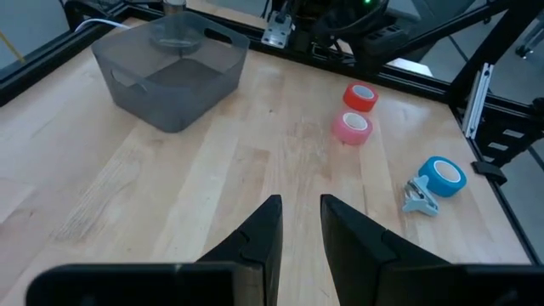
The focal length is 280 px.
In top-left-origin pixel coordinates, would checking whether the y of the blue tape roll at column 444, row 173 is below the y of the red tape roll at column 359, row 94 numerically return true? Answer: No.
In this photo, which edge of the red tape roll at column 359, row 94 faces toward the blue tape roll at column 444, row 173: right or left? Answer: Right.
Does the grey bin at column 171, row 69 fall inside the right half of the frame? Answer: No.
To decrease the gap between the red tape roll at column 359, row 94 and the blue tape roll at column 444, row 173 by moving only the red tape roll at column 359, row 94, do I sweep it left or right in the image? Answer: Right.
